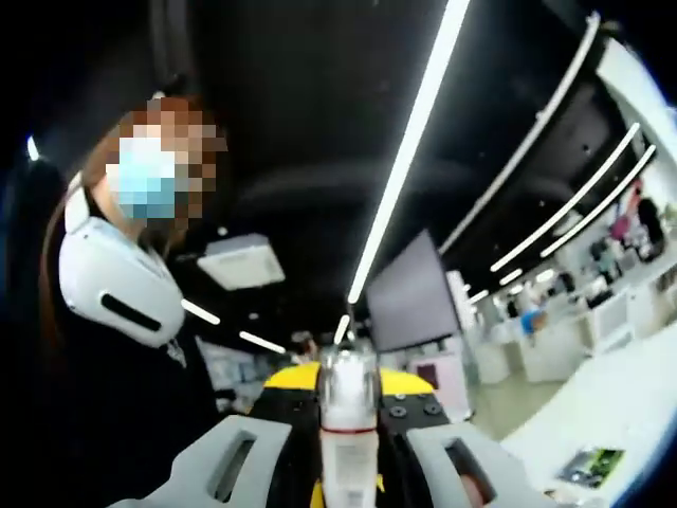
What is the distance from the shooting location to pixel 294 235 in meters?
2.76

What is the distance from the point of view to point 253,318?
15.033 ft

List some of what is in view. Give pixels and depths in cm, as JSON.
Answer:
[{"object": "long ceiling light strip", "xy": [407, 159], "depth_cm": 169.5}, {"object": "dark wall screen", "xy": [414, 302], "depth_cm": 78.7}]

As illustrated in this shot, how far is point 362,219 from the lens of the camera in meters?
2.80

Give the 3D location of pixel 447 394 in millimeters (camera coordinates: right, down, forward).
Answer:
(355, 474, 674)

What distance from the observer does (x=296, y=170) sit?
6.714 feet

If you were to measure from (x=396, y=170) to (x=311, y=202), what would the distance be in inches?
40.83

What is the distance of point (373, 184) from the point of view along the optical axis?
7.844ft

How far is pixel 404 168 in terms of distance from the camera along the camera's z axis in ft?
5.87

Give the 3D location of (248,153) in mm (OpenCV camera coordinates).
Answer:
(-1001, -1079, 1815)

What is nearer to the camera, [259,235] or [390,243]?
[259,235]

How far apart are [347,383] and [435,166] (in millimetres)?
2687

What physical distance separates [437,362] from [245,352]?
551.2 cm

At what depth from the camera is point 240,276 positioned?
2595 millimetres

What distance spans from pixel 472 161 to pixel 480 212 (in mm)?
1073

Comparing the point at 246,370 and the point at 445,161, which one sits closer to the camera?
the point at 445,161

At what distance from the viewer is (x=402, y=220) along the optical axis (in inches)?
119.65
